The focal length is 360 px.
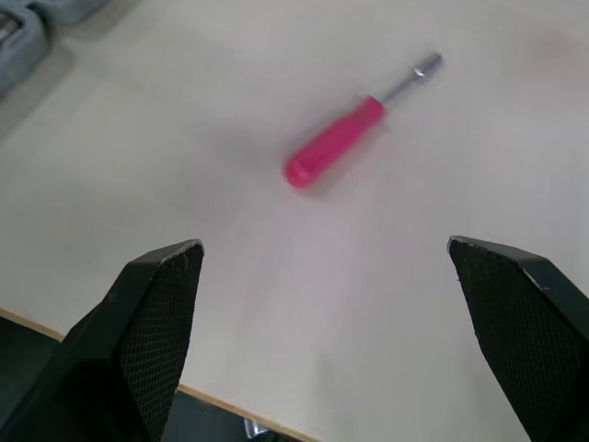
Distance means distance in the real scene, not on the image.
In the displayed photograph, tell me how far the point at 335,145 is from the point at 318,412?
0.499ft

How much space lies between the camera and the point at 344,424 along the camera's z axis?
0.18 meters

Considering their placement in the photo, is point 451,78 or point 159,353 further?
point 451,78

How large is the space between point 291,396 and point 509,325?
0.452 ft

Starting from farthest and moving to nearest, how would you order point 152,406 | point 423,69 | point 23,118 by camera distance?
point 423,69 → point 23,118 → point 152,406

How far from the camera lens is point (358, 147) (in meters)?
0.24

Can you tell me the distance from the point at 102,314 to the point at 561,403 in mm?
79

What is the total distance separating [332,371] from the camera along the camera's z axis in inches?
7.48

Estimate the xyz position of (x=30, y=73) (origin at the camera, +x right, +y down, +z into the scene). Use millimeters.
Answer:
(-161, -91, 217)

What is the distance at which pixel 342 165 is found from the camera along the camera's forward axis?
0.778 ft

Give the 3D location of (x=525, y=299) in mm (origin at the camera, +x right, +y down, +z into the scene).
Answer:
(44, 15, 68)

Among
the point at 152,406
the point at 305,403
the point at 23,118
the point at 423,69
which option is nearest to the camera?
the point at 152,406

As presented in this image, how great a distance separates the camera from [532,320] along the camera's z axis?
66 millimetres

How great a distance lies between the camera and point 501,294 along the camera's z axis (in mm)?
77

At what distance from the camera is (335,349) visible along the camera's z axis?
0.19 meters

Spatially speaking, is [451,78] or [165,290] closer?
[165,290]

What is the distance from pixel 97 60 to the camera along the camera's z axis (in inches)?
9.11

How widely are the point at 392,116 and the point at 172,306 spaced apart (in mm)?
227

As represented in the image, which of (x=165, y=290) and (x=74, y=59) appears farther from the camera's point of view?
(x=74, y=59)

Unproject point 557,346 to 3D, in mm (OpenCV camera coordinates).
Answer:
(45, 21, 61)

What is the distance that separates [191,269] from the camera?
9.3 centimetres

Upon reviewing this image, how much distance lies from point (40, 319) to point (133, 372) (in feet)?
0.51
